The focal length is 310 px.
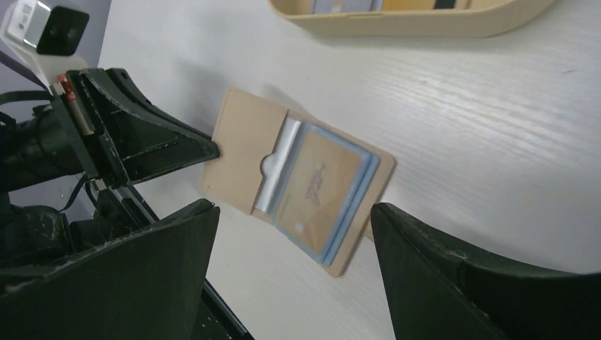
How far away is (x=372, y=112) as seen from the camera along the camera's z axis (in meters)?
0.227

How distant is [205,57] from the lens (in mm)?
350

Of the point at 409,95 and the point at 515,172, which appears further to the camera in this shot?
the point at 409,95

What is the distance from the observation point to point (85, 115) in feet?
0.803

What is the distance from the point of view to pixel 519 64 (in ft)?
0.569

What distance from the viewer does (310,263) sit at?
259 millimetres

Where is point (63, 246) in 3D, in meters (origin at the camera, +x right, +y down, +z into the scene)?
(-0.284, 0.094, 0.366)

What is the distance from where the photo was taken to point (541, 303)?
0.049m

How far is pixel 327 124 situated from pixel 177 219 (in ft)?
0.546

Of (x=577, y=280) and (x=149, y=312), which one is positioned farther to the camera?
(x=149, y=312)

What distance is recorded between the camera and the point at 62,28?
24.1 cm

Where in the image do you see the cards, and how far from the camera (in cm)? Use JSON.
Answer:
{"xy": [322, 185], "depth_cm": 25.3}

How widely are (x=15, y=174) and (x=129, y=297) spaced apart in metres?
0.288

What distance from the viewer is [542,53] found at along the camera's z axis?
0.167 m

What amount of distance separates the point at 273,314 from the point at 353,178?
5.98 inches

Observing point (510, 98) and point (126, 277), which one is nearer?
point (126, 277)

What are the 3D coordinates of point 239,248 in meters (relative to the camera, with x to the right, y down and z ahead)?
(-0.060, 0.082, 0.312)

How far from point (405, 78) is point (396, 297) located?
0.155m
